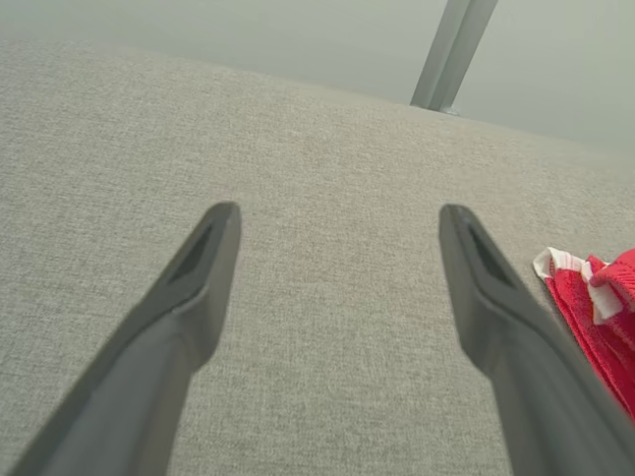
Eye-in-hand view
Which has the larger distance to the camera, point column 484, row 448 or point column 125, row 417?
point column 484, row 448
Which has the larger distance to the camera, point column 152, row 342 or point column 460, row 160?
point column 460, row 160
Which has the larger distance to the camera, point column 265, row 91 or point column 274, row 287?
point column 265, row 91
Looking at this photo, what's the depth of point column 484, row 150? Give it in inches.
15.2in
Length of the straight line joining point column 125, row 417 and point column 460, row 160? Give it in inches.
13.0in
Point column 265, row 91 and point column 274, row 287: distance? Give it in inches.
8.2in
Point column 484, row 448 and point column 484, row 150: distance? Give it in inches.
9.9in
